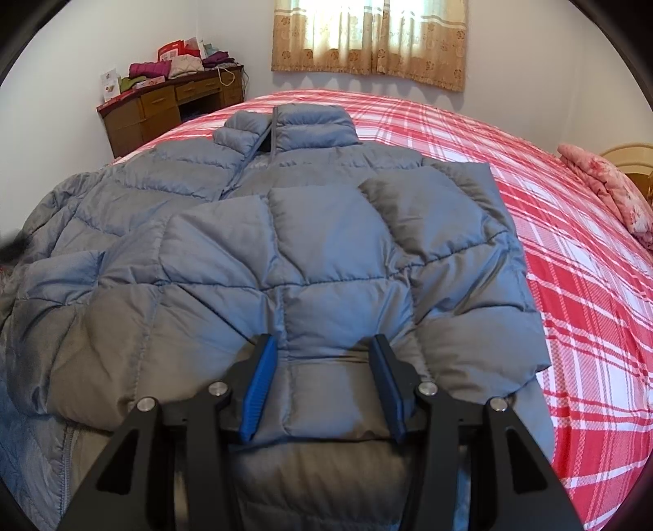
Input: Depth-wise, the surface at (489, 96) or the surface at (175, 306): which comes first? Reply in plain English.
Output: Looks like the surface at (175, 306).
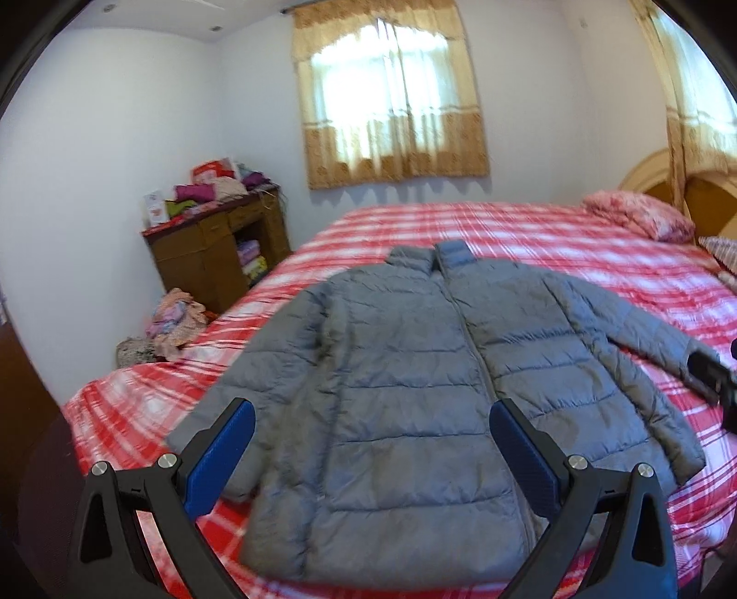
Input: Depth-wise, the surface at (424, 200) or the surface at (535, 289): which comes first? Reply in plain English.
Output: Looks like the surface at (535, 289).
